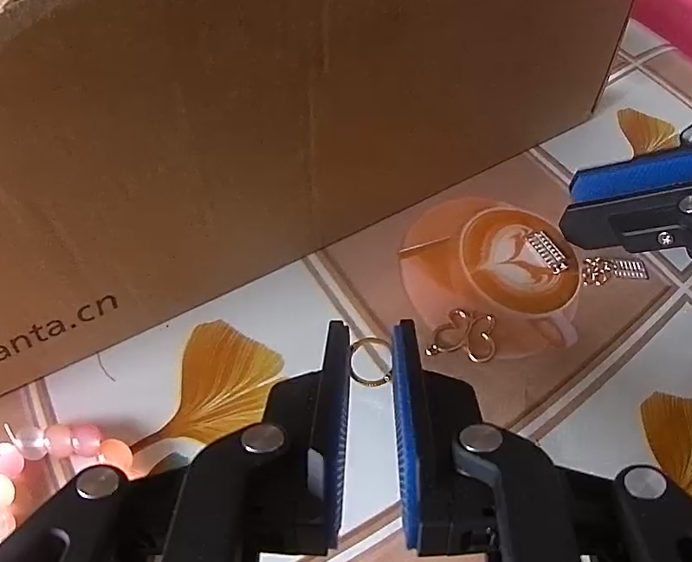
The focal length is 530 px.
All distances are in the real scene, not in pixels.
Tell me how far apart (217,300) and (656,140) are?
19.2 cm

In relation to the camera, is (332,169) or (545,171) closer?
(332,169)

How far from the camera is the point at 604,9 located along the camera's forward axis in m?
0.15

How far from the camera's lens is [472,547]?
0.235ft

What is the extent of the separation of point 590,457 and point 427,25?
12.1 centimetres

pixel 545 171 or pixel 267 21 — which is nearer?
pixel 267 21

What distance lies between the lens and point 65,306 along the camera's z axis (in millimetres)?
125

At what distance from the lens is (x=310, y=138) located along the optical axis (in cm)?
12.8

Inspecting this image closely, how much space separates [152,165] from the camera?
10.8 centimetres

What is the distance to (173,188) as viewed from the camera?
0.12 metres

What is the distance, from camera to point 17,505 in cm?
12.0

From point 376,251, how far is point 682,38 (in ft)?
0.92

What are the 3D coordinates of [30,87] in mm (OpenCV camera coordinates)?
(-56, -32, 77)

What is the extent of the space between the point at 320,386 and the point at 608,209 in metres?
0.11

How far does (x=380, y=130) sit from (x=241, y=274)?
5.8cm

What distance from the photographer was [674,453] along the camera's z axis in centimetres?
12.6

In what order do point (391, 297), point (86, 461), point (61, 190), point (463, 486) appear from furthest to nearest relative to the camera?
1. point (391, 297)
2. point (86, 461)
3. point (61, 190)
4. point (463, 486)

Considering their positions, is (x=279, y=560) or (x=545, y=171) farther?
(x=545, y=171)

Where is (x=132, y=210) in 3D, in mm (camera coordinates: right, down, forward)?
(-49, -15, 114)

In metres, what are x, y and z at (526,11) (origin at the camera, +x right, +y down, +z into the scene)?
(0.052, -0.076, 0.131)

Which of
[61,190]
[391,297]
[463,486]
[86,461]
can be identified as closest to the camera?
[463,486]

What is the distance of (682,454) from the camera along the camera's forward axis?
0.413ft

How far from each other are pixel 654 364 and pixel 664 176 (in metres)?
0.06
